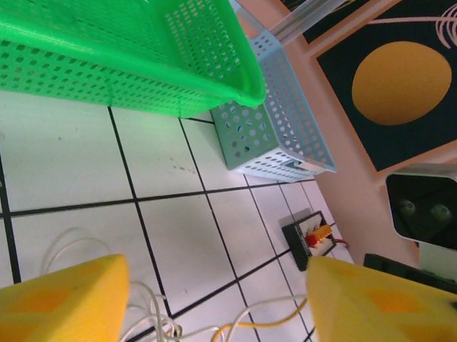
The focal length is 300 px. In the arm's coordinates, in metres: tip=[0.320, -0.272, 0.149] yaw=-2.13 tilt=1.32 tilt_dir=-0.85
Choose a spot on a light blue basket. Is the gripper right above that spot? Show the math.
Light blue basket: pixel (273, 140)
Spot straight below the gripper: (25, 337)
Gap right in the image ≈ 0.161 m
Gap up in the image ≈ 0.220 m
Image right, in the arm's axes = (cos(yaw), sin(yaw)) = (cos(-2.13), sin(-2.13)) = (-0.531, -0.848)
Image up, in the arm's axes = (-sin(yaw), cos(yaw)) = (0.848, -0.531)
Move = gap right × image right + gap up × image up = 0.161 × (-0.531, -0.848) + 0.220 × (0.848, -0.531) = (0.101, -0.253) m
New position = tip + move = (0.320, -0.272) + (0.101, -0.253) = (0.421, -0.525) m
Length of the move = √(0.101² + (-0.253)²) = 0.272 m
Lined up (within 0.02 m)? 0.272 ≥ 0.02, so no
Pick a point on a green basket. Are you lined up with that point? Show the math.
Green basket: pixel (158, 45)
Spot straight below the gripper: (25, 337)
Gap right in the image ≈ 0.024 m
Gap up in the image ≈ 0.344 m
Image right, in the arm's axes = (cos(yaw), sin(yaw)) = (cos(-2.13), sin(-2.13)) = (-0.531, -0.848)
Image up, in the arm's axes = (-sin(yaw), cos(yaw)) = (0.848, -0.531)
Move = gap right × image right + gap up × image up = 0.024 × (-0.531, -0.848) + 0.344 × (0.848, -0.531) = (0.279, -0.203) m
New position = tip + move = (0.320, -0.272) + (0.279, -0.203) = (0.599, -0.475) m
Length of the move = √(0.279² + (-0.203)²) = 0.345 m
Lined up (within 0.02 m)? 0.345 ≥ 0.02, so no
